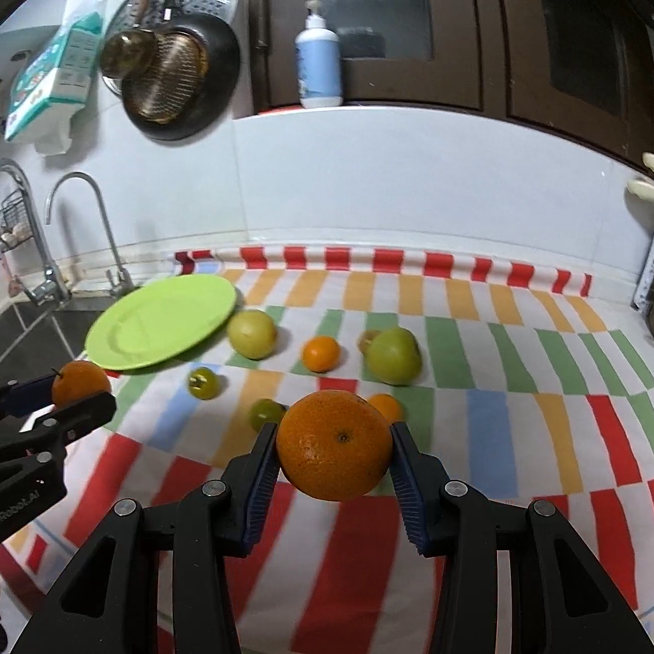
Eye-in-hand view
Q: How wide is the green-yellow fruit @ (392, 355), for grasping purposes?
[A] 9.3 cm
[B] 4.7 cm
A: B
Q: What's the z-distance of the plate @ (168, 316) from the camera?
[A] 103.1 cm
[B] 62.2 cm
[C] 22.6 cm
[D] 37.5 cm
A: D
